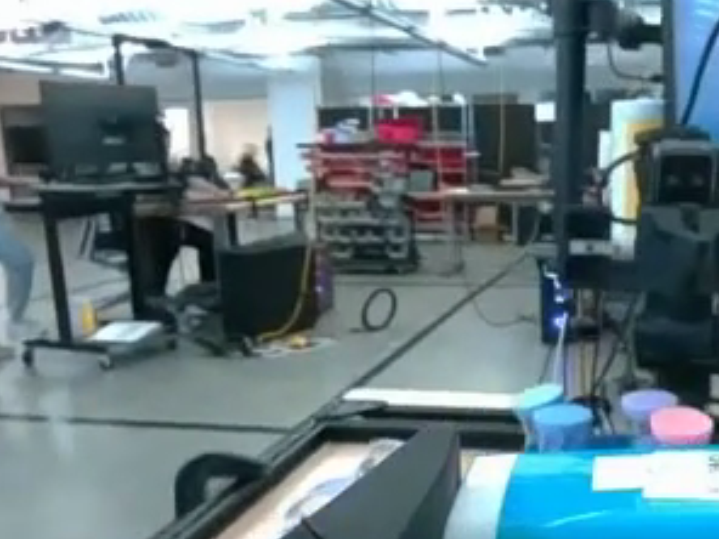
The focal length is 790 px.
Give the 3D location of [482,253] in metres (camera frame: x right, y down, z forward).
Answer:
(0.864, -0.112, 5.492)

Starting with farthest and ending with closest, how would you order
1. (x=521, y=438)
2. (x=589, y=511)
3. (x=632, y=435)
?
1. (x=521, y=438)
2. (x=632, y=435)
3. (x=589, y=511)

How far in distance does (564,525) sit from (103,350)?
4444 mm

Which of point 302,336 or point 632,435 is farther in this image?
point 302,336

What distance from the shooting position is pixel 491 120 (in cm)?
517.4

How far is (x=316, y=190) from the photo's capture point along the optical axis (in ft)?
18.049

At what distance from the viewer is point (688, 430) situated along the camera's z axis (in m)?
0.510

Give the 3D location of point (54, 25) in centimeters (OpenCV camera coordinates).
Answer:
(-190.6, -156.4, 568.7)

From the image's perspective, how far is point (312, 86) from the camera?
17.893ft

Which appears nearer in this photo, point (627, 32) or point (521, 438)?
point (521, 438)

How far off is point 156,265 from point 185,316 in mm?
312

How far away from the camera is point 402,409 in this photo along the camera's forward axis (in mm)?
845

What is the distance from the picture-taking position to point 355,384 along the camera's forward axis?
372.6 centimetres

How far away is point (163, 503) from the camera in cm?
267.8

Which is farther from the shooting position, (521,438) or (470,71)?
(470,71)

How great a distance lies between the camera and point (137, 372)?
4192 millimetres

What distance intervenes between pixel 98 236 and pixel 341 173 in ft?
5.282

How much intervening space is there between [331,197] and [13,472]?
2904mm

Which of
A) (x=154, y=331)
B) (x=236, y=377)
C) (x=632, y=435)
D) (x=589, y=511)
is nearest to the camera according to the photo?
(x=589, y=511)

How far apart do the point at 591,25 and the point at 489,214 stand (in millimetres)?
4284

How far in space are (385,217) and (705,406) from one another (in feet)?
15.718

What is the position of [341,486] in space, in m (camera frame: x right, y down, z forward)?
(-0.013, 0.175, 0.640)

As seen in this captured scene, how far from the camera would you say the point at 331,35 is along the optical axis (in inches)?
210.23
